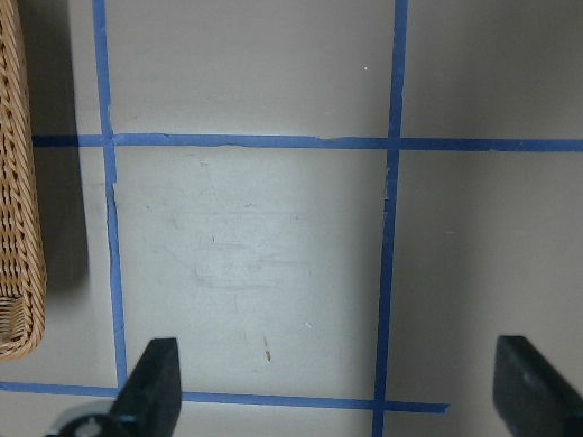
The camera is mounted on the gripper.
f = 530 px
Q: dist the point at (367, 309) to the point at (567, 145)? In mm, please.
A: 214
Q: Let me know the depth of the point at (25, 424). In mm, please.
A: 515
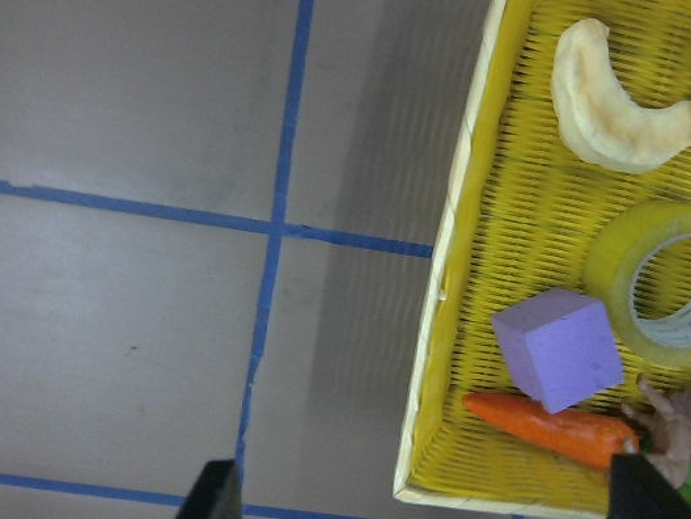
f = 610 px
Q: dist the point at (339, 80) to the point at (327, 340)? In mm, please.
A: 193
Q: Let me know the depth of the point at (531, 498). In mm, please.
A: 430
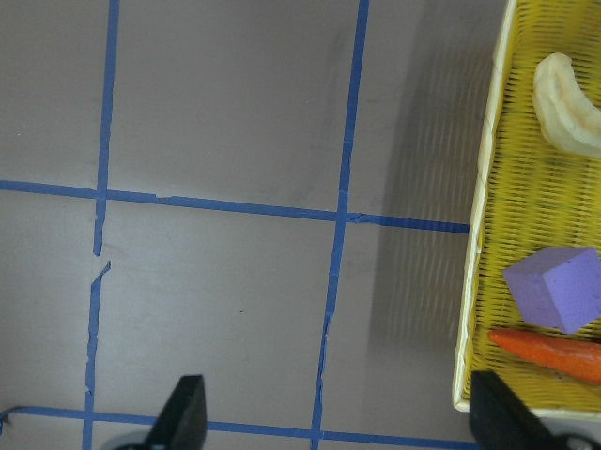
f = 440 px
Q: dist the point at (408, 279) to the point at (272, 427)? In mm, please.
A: 217
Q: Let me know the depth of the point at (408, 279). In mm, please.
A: 458
